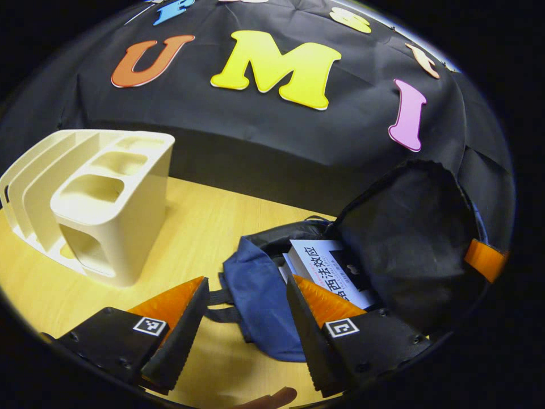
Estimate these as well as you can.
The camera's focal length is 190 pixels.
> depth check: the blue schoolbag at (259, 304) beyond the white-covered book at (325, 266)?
No.
